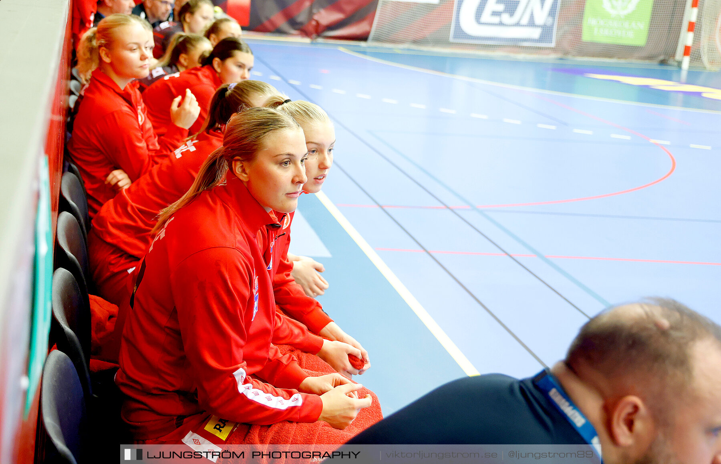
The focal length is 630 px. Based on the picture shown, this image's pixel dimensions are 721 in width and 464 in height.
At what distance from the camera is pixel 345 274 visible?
3.47 m

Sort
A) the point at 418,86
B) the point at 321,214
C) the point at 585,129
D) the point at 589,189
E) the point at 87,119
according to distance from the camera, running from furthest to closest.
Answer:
the point at 418,86 → the point at 585,129 → the point at 589,189 → the point at 321,214 → the point at 87,119

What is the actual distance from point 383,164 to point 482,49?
9836 mm

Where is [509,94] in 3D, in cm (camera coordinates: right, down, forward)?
(226, -208, 948)

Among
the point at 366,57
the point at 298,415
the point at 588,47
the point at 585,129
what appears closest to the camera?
the point at 298,415

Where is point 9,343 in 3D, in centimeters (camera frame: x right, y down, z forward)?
(-33, 10, 58)

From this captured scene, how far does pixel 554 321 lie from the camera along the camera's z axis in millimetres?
3137

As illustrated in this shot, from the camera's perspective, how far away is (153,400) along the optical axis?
1.62m

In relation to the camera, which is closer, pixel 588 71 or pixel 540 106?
pixel 540 106

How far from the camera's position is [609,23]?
1449 cm

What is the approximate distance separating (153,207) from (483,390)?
184 cm

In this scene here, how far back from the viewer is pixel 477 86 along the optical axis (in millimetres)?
9953

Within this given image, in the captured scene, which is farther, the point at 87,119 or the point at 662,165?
the point at 662,165

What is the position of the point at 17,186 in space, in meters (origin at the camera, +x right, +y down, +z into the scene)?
(-0.34, -0.05, 0.62)

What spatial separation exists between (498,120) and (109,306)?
6191 mm

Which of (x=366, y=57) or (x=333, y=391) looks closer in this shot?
(x=333, y=391)

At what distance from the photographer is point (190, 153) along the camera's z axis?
2441mm

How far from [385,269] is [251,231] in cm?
188

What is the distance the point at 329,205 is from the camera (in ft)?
15.0

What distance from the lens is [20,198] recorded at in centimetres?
61

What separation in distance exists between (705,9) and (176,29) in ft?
41.8

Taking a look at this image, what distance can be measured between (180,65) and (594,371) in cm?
438

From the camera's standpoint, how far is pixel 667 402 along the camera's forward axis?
928 mm
